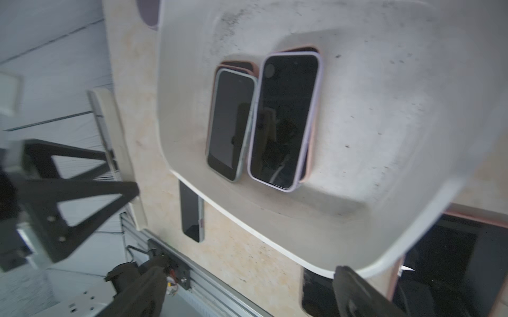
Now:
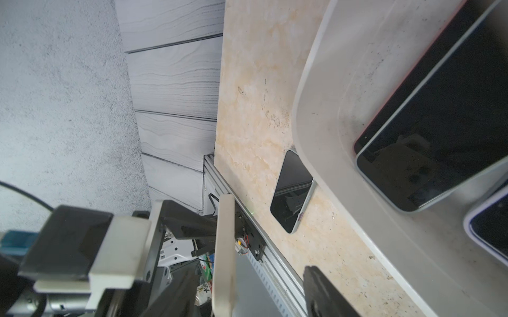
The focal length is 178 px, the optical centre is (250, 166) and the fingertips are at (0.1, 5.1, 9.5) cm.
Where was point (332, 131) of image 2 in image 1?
[191, 148]
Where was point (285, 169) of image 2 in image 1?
[181, 190]
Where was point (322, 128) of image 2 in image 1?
[185, 149]
